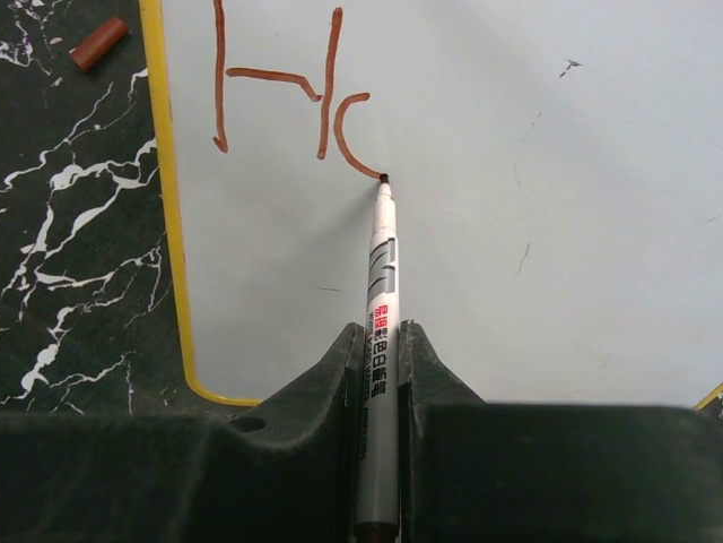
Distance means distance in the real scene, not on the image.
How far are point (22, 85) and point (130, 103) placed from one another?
6.3cm

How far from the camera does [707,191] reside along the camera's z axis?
200mm

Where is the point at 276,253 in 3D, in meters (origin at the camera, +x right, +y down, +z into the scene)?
(-0.037, -0.008, 0.224)

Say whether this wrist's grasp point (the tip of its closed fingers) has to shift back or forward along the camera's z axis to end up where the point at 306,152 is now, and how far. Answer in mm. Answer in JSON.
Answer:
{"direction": "forward", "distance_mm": 39}

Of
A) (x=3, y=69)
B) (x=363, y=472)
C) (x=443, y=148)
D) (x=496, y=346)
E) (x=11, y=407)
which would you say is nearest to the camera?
(x=363, y=472)

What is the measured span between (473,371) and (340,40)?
0.20 metres

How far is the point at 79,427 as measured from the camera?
3.5cm

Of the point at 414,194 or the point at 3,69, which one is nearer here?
the point at 414,194

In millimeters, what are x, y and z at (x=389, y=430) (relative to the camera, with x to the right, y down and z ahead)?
(7, 37, 114)

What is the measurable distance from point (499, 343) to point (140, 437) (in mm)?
256

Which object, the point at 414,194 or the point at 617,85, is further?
the point at 414,194

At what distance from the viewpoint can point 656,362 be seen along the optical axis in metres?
0.29

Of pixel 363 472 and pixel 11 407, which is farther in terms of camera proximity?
pixel 11 407

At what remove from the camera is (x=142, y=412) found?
1.033ft

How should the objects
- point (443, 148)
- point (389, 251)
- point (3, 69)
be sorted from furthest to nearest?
point (3, 69) > point (443, 148) > point (389, 251)

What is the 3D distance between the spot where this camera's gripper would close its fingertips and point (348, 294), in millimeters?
94

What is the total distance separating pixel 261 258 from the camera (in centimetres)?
22.6

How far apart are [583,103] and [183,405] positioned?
283mm

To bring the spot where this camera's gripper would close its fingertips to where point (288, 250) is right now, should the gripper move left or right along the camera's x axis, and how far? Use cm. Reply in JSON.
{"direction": "left", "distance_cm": 3.9}

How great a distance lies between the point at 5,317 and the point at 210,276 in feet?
0.54

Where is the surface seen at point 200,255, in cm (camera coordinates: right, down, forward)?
(-7.0, -0.7, 22.4)

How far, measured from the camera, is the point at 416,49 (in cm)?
16.2

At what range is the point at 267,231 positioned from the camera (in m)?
0.21

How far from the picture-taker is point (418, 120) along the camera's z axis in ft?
0.59

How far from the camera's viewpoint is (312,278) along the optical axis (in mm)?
235

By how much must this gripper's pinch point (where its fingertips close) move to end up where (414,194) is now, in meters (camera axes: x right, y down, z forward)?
(0.015, -0.051, 0.052)

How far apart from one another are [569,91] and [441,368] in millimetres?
122
